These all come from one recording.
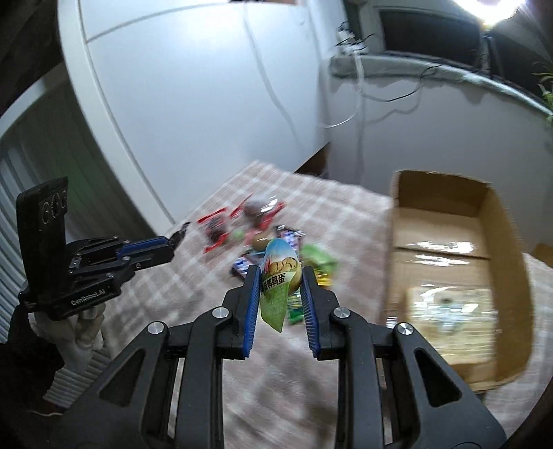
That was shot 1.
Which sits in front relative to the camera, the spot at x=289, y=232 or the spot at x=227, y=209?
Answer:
the spot at x=289, y=232
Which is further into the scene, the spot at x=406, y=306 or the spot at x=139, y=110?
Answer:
the spot at x=139, y=110
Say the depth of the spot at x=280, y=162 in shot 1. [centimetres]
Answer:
59.0 centimeters
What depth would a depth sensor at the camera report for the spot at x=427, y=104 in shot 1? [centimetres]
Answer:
43.7 centimeters
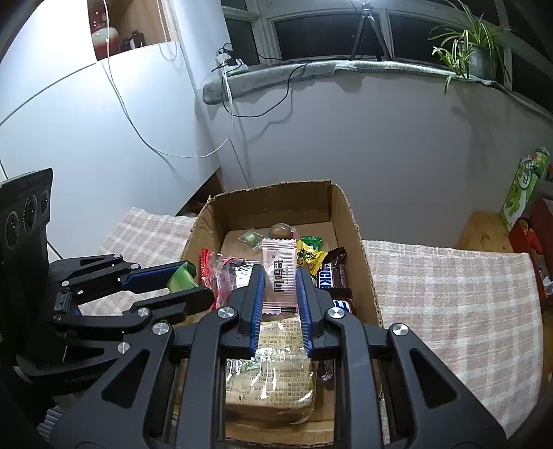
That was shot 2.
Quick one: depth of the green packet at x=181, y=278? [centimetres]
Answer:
13.7 centimeters
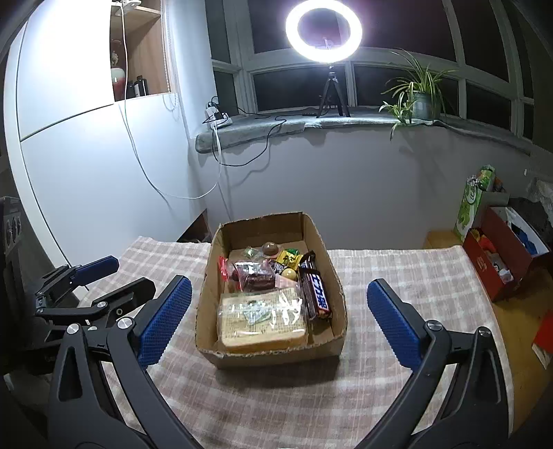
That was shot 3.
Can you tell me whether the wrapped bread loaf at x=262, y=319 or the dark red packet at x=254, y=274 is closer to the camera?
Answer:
the wrapped bread loaf
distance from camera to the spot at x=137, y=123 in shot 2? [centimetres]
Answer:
43.2 centimeters
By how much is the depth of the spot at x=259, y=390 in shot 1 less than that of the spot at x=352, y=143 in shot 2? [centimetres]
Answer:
40.6 centimeters
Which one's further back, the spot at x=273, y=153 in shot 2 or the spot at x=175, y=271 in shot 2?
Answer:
the spot at x=273, y=153 in shot 2
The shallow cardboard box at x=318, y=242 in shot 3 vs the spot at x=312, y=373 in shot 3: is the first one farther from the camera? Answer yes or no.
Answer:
yes
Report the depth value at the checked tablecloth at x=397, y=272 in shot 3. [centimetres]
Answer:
31.4 centimeters
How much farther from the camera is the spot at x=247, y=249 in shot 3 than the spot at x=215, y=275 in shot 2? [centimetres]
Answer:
20.2 centimeters
